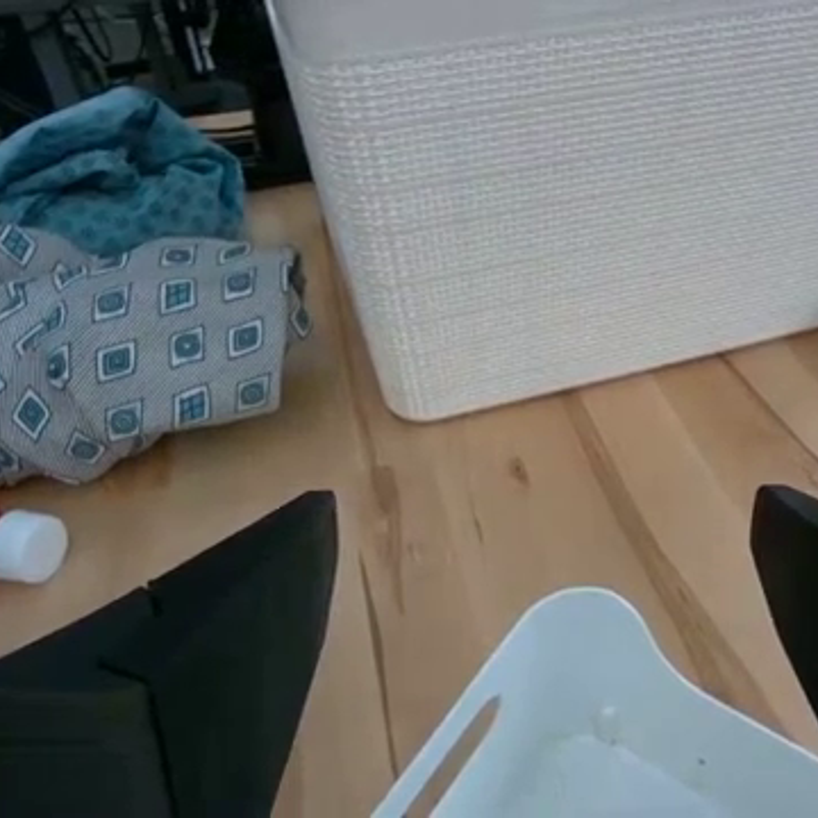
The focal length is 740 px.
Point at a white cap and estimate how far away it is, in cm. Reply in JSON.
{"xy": [26, 546], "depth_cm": 31.6}
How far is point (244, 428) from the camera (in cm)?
40.0
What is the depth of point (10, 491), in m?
0.368
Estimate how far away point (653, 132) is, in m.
0.322
